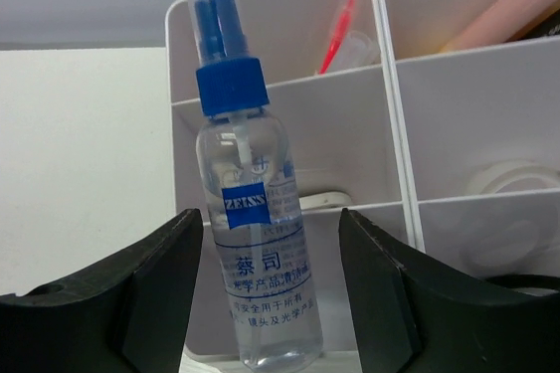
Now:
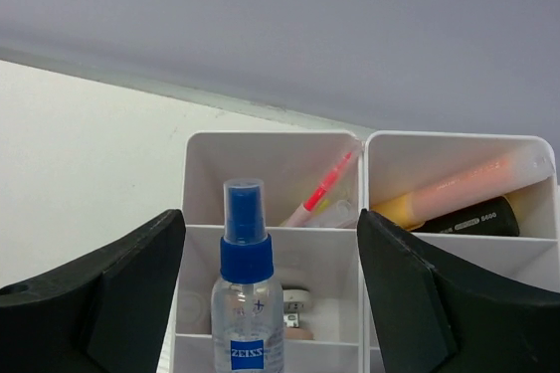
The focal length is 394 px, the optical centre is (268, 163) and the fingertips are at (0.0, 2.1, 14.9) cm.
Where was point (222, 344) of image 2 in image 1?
[215, 207]
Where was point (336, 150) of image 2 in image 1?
out of view
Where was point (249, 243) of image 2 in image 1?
[227, 59]
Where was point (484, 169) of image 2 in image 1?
out of view
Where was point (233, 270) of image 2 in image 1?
[212, 97]
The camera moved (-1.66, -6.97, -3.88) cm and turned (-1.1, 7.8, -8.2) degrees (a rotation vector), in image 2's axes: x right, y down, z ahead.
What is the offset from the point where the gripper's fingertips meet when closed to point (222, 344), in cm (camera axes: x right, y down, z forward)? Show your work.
Same point in image 1: (215, 207)
Lens distortion: small
With the camera's turn undone = (215, 207) rotated by (1.1, -7.8, 8.2) degrees = (154, 188)
Shift in y = 188 - 344 = -156 px
Pixels from centre = 188 - 163 = 25 px
Depth = (focal length * move down - pixels from centre * move ahead) / shift = (394 * (-6.97) - 25 * (-3.88)) / (-156) = (-2746.18 - (-97)) / (-156) = -2649.18 / (-156) = 17.0 cm
Right of the camera = (x - centre x) * depth / focal length = (222 - 268) * 17.0 / 394 = -2.0 cm
Down from the camera = (y - centre y) * depth / focal length = (344 - 163) * 17.0 / 394 = 7.8 cm
From the fingertips = (right, down, depth) - fingertips = (-2.0, 7.8, 17.0) - (0.0, 2.1, 14.9) = (-2.0, 5.7, 2.1) cm
Would the fingertips close on that exact spot? no
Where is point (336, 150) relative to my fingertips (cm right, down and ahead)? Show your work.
Same point in image 1: out of view, so can't triangulate
Depth by eye: about 20.4 cm
Right of the camera = (x - centre x) * depth / focal length = (336 - 268) * 20.4 / 394 = 3.5 cm
Down from the camera = (y - centre y) * depth / focal length = (150 - 163) * 20.4 / 394 = -0.7 cm
From the fingertips = (right, down, depth) - fingertips = (3.5, -0.7, 20.4) - (0.0, 2.1, 14.9) = (3.5, -2.8, 5.5) cm
Would the fingertips close on that exact spot? no
